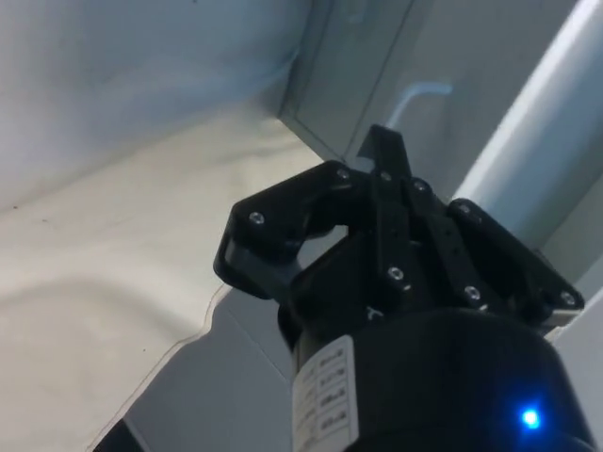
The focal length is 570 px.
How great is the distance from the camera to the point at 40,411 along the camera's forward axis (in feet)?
2.28

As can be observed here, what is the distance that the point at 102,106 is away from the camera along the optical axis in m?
0.45

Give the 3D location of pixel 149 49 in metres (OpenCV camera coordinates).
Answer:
(-0.119, -0.144, 0.443)

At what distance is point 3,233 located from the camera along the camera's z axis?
470 millimetres

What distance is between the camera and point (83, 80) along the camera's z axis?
1.388 feet

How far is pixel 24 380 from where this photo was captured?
2.069 feet

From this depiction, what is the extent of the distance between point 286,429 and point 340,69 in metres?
1.05

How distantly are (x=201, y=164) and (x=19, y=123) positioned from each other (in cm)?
19.5

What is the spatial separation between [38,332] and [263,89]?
1.102ft

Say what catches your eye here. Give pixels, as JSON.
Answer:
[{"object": "pale drawer handle", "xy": [428, 88]}]

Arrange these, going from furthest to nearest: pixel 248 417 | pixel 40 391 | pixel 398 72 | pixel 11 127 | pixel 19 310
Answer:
pixel 248 417 → pixel 40 391 → pixel 19 310 → pixel 398 72 → pixel 11 127

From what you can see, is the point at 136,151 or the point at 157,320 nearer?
the point at 136,151

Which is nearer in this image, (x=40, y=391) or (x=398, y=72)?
(x=398, y=72)

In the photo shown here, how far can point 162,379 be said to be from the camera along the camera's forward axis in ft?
5.09

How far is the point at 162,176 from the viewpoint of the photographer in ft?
1.82

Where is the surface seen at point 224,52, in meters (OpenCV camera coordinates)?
(-0.068, -0.159, 0.496)

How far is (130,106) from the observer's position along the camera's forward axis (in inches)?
18.42

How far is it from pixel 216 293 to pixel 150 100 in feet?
1.20
